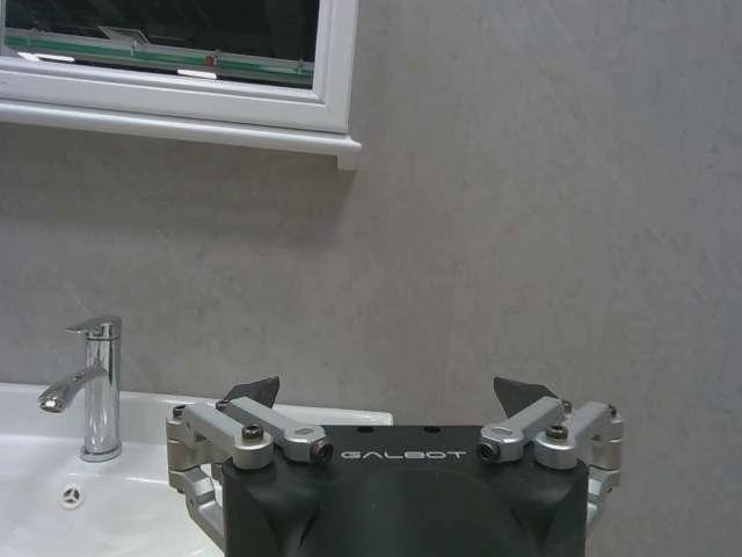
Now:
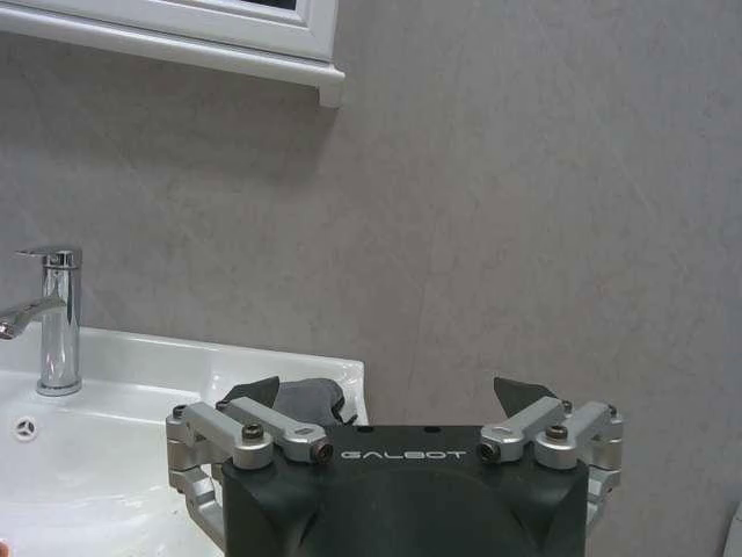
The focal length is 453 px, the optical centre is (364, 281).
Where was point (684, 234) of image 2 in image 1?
[705, 270]
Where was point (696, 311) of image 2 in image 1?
[725, 346]
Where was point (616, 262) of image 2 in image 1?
[638, 301]
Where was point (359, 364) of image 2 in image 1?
[388, 416]
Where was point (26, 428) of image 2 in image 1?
[72, 496]
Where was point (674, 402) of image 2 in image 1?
[712, 440]
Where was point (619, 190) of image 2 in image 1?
[635, 231]
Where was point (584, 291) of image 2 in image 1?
[608, 332]
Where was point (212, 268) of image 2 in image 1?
[242, 329]
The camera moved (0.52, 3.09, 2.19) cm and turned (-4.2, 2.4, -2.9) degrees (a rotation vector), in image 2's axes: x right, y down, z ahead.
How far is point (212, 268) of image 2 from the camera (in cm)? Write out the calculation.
Same point in image 1: (242, 329)
Lens distortion: small
Corrected for the turn = (242, 329) rotated by (4.2, -2.4, 2.9) degrees = (221, 289)
Shift in y = 289 - 268 = 21 px
Pixels from centre = 289 - 281 = 8 px
Depth = (focal length × move down - pixels from centre × move ahead) / shift = (453 × 3.09 - 8 × 2.19) / 21 = (1399.77 - 17.52) / 21 = 1382.25 / 21 = 65.8 cm
